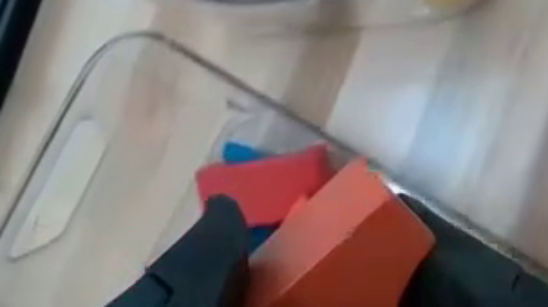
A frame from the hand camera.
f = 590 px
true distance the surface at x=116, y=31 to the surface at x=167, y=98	63 millimeters
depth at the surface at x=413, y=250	84 millimeters
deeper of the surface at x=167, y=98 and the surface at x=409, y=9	The surface at x=167, y=98
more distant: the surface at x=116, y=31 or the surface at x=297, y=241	The surface at x=116, y=31
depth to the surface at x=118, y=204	361 millimeters
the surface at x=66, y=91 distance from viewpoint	388 millimeters
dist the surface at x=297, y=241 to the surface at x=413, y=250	18 millimeters
